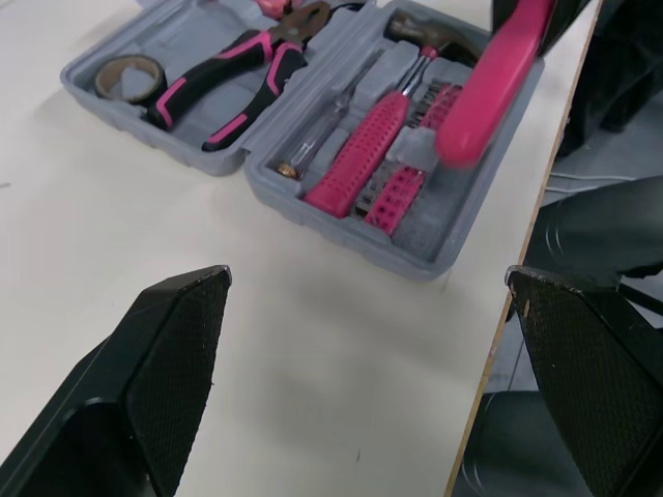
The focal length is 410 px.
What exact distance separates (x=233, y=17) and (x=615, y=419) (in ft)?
1.023

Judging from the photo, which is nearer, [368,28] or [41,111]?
[41,111]

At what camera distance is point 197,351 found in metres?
0.080

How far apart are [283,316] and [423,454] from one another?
8.6 centimetres

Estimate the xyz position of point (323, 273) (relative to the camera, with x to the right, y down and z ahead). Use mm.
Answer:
(-5, 14, 207)

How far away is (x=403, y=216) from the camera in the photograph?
0.216 meters

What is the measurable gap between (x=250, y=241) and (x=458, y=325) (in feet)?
0.372

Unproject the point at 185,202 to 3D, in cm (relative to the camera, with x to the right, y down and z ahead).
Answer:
(-8.1, -2.4, 22.2)

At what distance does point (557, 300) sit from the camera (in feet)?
0.267

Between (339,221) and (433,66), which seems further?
(433,66)

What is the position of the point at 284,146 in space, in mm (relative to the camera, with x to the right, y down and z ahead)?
(-27, -56, 227)

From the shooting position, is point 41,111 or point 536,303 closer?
point 536,303

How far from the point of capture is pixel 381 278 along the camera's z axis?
0.208m

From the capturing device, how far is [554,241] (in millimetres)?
441

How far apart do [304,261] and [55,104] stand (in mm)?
189

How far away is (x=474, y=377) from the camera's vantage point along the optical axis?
0.189 metres

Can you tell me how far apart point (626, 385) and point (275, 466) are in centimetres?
14.2

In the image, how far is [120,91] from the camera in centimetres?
24.6

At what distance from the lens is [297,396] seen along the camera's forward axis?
7.05 inches

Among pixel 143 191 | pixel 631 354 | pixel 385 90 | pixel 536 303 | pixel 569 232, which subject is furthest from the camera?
pixel 569 232

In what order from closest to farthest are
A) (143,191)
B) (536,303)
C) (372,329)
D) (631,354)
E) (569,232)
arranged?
(631,354)
(536,303)
(372,329)
(143,191)
(569,232)

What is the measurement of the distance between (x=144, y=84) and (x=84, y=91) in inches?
1.34

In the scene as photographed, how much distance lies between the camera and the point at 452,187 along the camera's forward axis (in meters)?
0.232
